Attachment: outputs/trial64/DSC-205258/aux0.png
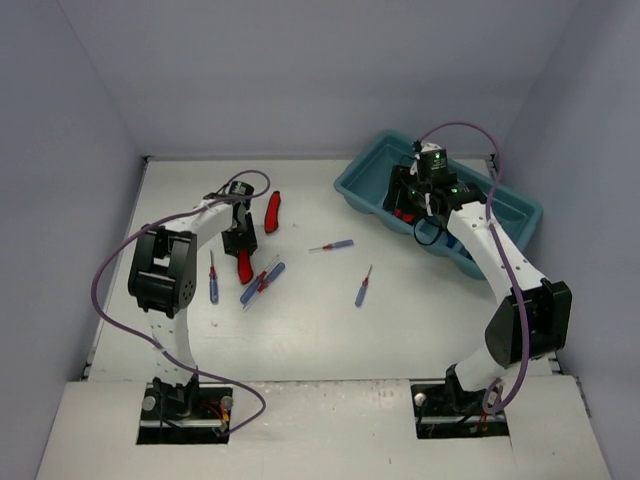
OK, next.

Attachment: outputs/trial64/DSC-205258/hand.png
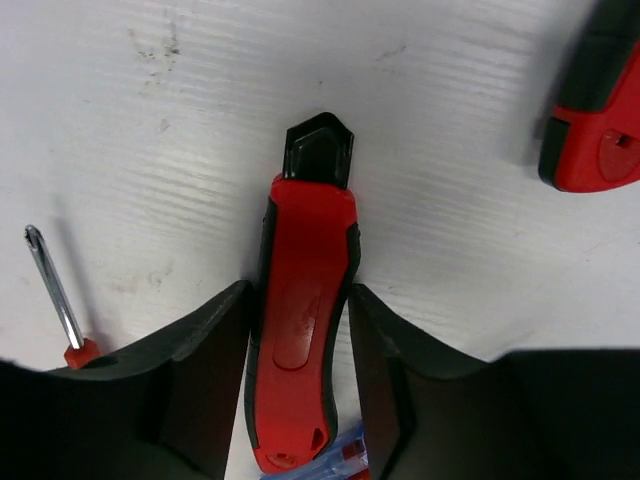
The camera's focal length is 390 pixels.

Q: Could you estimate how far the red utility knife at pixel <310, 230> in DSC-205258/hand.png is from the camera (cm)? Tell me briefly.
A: It's about 11.8cm away.
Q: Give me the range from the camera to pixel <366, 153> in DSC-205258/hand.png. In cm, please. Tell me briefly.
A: About 11.9cm.
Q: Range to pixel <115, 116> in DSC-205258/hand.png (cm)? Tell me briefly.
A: It's roughly 11.3cm from the lens.
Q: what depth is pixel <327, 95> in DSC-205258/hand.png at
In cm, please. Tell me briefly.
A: It's 11.0cm away.
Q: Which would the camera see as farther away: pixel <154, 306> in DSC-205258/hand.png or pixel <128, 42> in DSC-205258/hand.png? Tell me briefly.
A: It would be pixel <154, 306> in DSC-205258/hand.png.
